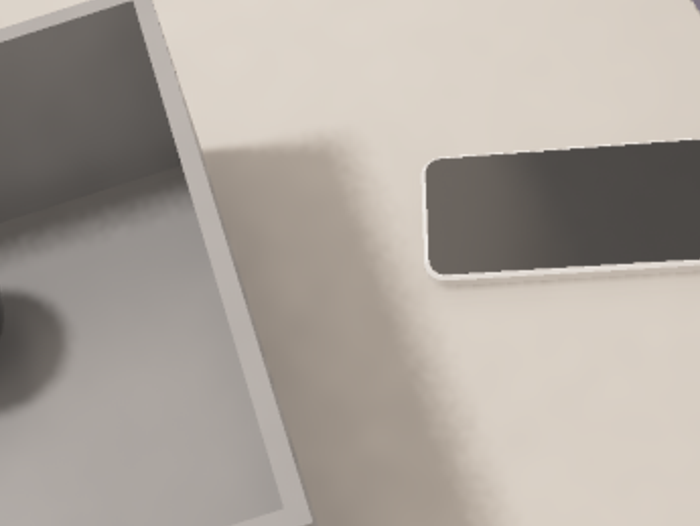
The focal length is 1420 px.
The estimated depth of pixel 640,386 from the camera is 24.0 inches.
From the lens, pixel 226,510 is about 23.4 inches away.
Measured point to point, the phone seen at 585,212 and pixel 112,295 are 8.7 inches apart.
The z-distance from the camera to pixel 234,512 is 23.4 inches.
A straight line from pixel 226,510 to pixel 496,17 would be 11.6 inches long.
